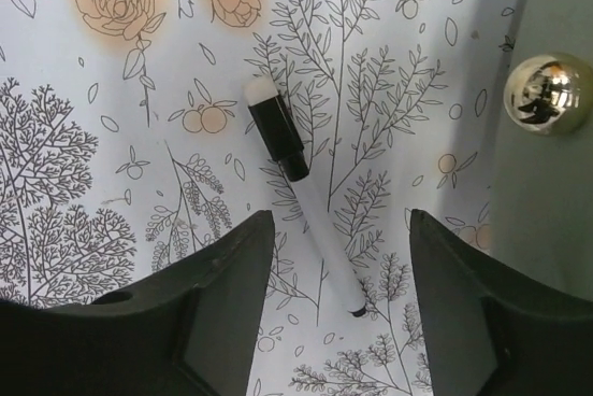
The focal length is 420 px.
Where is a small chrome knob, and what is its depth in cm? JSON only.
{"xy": [550, 94], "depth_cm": 10.8}
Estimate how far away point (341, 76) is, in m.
0.16
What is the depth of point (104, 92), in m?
0.15
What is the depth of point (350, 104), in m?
0.17
